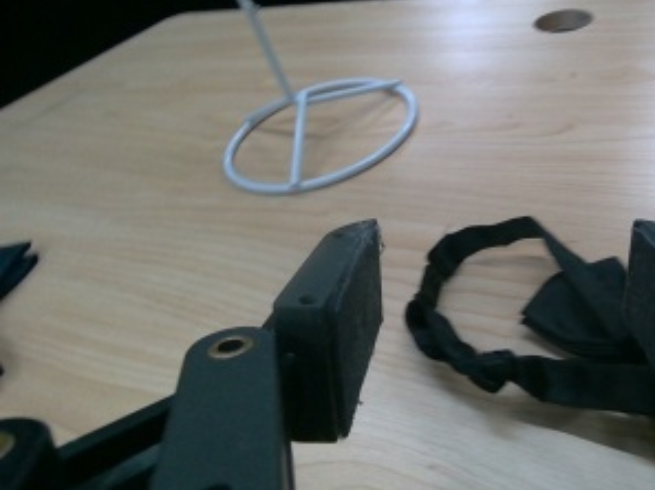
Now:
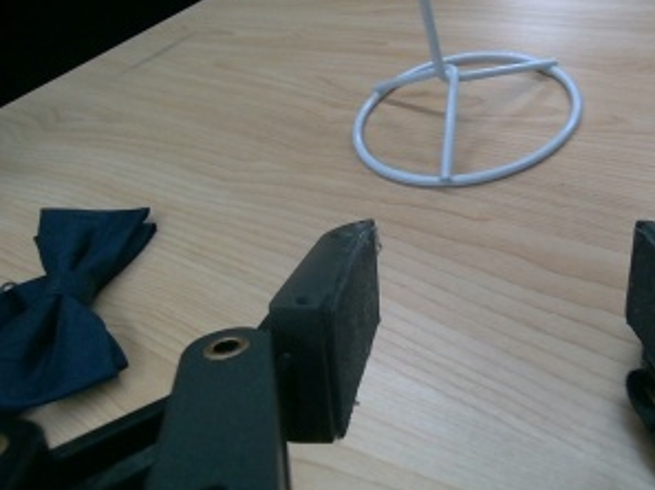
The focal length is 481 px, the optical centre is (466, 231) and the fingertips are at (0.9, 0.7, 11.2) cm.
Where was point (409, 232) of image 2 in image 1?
[263, 232]
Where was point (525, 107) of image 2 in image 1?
[372, 121]
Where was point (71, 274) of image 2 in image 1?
out of view
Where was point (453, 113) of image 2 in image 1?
[301, 130]
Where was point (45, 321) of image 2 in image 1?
out of view
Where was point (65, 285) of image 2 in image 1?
out of view
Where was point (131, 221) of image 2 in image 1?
[10, 254]
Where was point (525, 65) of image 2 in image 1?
[373, 86]
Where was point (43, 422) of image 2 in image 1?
out of view
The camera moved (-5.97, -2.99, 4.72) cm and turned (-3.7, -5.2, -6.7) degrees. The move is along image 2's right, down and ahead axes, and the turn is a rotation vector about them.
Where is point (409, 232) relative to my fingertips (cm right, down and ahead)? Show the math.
In image 1: (263, 232)
Lens distortion: small
Without the rotation = (263, 232) rotated by (3.7, 5.2, 6.7) degrees = (315, 181)
Shift in x = 315 - 409 = -94 px
Pixels from centre = 315 - 466 = -151 px
Depth = (focal length * move right - pixels from centre * move ahead) / shift = (481 * (-5.97) - (-151) * 4.72) / (-94) = (-2871.57 - (-712.72)) / (-94) = -2158.85 / (-94) = 23.0 cm
Right of the camera = (x - centre x) * depth / focal length = (409 - 466) * 23.0 / 481 = -2.7 cm
Down from the camera = (y - centre y) * depth / focal length = (232 - 231) * 23.0 / 481 = 0.0 cm
Offset = (right, down, depth) - fingertips = (-2.7, 0.0, 23.0) - (0.9, 0.7, 11.2) = (-3.6, -0.7, 11.8) cm
Between the fingers? no
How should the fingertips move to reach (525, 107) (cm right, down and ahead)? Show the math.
In image 1: (372, 121)
Lens distortion: small
Without the rotation = (372, 121) rotated by (3.7, 5.2, 6.7) degrees = (431, 82)
Shift in x = 431 - 525 = -94 px
Pixels from centre = 431 - 466 = -35 px
Depth = (focal length * move right - pixels from centre * move ahead) / shift = (481 * (-5.97) - (-35) * 4.72) / (-94) = (-2871.57 - (-165.2)) / (-94) = -2706.37 / (-94) = 28.8 cm
Right of the camera = (x - centre x) * depth / focal length = (525 - 466) * 28.8 / 481 = 3.5 cm
Down from the camera = (y - centre y) * depth / focal length = (107 - 231) * 28.8 / 481 = -7.4 cm
Offset = (right, down, depth) - fingertips = (3.5, -7.4, 28.8) - (0.9, 0.7, 11.2) = (2.6, -8.1, 17.6) cm
Between the fingers? no
